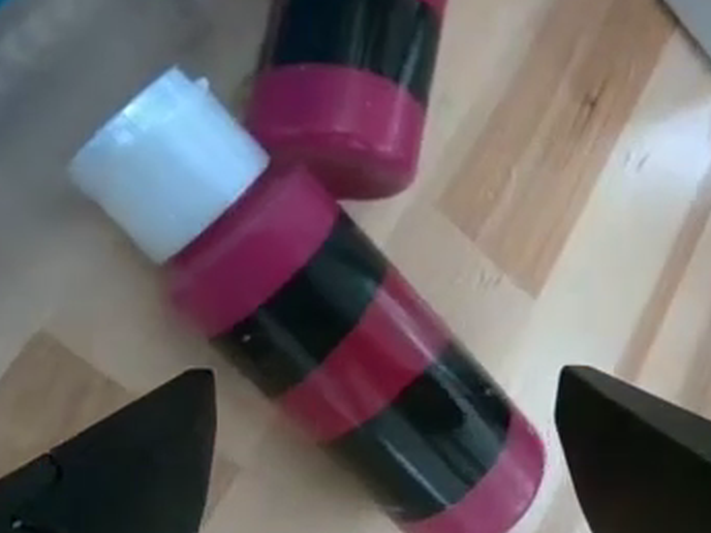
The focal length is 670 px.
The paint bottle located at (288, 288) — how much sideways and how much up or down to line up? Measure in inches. Left 0.7 inches / up 0.7 inches
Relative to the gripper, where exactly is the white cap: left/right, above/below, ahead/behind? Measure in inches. Left 1.4 inches / up 1.5 inches / forward 0.1 inches
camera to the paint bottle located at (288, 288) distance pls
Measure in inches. 4.1 inches
